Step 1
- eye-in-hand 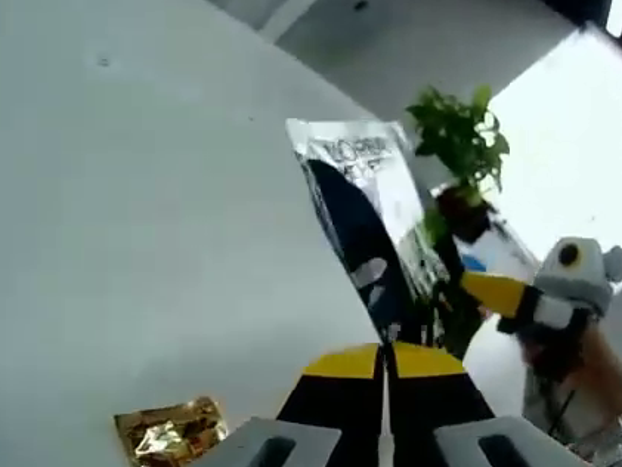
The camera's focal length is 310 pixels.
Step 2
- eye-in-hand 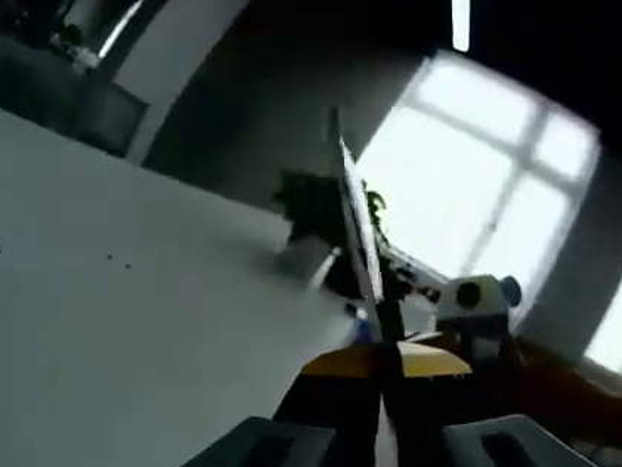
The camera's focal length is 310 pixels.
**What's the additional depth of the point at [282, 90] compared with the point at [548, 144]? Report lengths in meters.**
roughly 0.760 meters

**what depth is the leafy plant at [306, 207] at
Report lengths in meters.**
roughly 0.917 meters

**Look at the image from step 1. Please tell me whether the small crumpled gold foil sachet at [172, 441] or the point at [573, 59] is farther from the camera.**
the point at [573, 59]

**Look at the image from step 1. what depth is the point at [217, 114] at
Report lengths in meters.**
roughly 0.363 meters

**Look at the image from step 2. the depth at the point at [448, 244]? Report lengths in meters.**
roughly 2.101 meters

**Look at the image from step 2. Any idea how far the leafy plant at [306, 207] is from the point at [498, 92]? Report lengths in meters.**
roughly 2.189 meters

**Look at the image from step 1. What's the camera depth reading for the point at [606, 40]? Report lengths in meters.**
roughly 1.244 meters

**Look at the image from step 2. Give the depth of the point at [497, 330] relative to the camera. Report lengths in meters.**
roughly 0.247 meters

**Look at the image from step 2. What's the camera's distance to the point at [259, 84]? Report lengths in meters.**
roughly 2.680 meters

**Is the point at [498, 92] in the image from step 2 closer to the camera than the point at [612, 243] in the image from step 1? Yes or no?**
no

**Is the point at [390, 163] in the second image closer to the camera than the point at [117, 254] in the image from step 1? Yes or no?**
no

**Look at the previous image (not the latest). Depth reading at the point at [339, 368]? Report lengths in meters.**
roughly 0.092 meters

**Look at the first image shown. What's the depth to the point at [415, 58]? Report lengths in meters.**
roughly 2.162 meters

